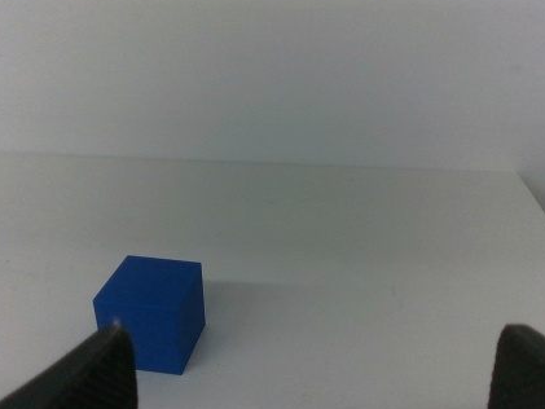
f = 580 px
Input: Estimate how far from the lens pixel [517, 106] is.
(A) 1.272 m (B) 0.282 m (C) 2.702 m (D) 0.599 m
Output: (D)
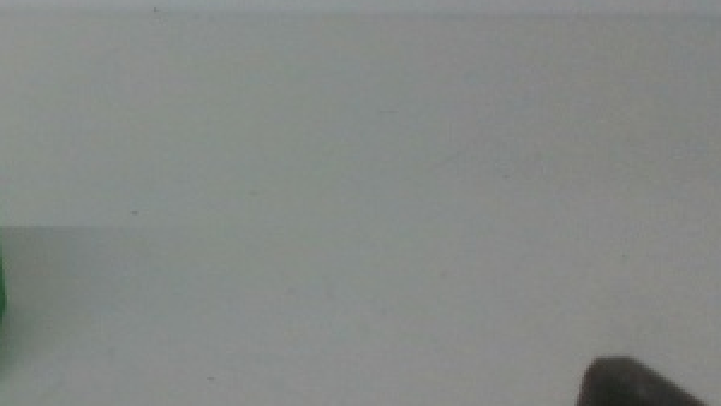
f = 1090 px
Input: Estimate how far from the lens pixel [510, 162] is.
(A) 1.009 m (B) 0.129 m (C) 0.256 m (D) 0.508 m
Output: (D)
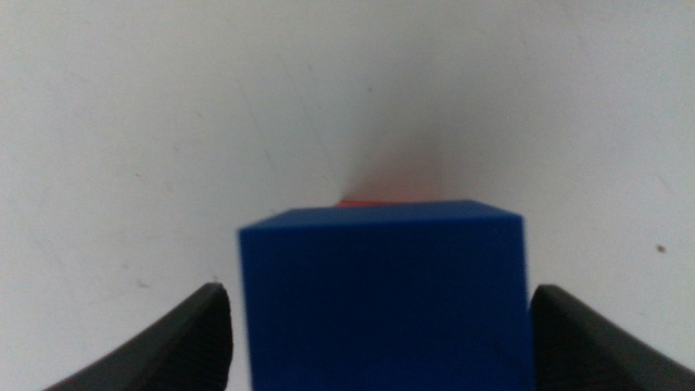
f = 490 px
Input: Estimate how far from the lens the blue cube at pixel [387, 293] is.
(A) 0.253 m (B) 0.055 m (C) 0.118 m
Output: (C)
